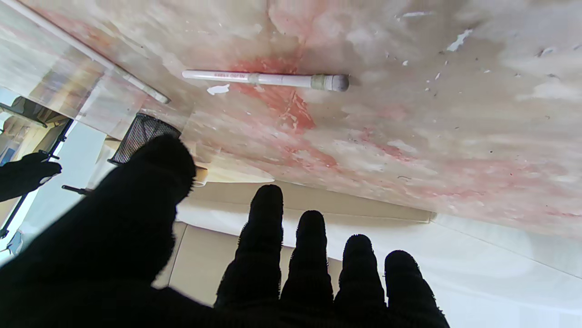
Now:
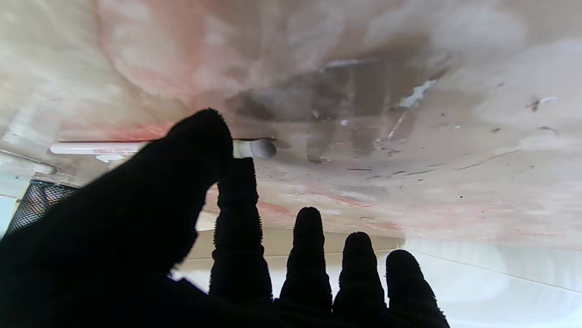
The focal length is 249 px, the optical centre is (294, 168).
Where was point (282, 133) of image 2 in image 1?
[358, 70]
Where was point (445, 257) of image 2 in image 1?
[473, 234]
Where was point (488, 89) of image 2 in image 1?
[507, 38]
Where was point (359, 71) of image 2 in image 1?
[423, 20]
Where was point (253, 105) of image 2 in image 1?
[345, 44]
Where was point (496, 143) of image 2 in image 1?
[517, 89]
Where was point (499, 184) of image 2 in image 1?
[523, 138]
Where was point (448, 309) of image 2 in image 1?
[466, 278]
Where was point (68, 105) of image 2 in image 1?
[217, 39]
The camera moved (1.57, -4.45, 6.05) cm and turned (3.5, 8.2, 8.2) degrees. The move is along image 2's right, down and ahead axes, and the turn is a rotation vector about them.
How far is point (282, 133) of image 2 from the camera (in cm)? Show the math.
Same point in image 1: (358, 70)
Lens distortion: small
Corrected for the turn = (358, 70) rotated by (-3.5, -8.2, -8.2) degrees = (307, 84)
Disparity in y = 84 - 133 = -49 px
Pixels from centre = 84 - 168 = -84 px
Depth = (focal length * move down - pixels from centre * move ahead) / disparity = (249 * (-4.45) - (-84) * 6.05) / (-49) = (-1108.05 - (-508.2)) / (-49) = -599.85 / (-49) = 12.2 cm
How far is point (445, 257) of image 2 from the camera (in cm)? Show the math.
Same point in image 1: (473, 234)
Lens distortion: small
Corrected for the turn = (473, 234) rotated by (-3.5, -8.2, -8.2) degrees = (434, 222)
Disparity in y = 222 - 257 = -35 px
Pixels from centre = 222 - 168 = 54 px
Depth = (focal length * move down - pixels from centre * move ahead) / disparity = (249 * (-4.45) - 54 * 6.05) / (-35) = (-1108.05 - 326.7) / (-35) = -1434.75 / (-35) = 41.0 cm
